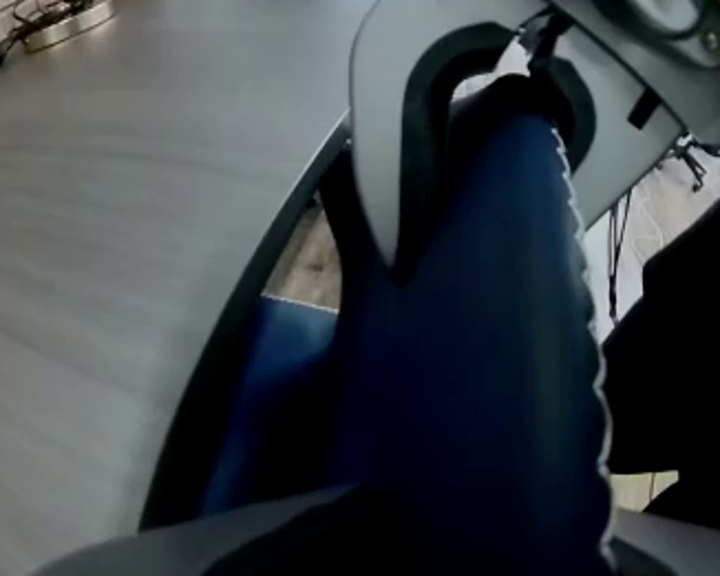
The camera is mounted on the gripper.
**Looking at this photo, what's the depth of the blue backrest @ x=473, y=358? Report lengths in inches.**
Its depth is about 3.5 inches.

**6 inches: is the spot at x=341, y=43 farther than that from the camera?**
Yes

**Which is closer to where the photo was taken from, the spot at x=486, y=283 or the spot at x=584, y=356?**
The spot at x=584, y=356 is closest.

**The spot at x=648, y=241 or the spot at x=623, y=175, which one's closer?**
The closer one is the spot at x=623, y=175.

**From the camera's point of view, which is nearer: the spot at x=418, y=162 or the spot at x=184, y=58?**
The spot at x=418, y=162 is nearer the lens.

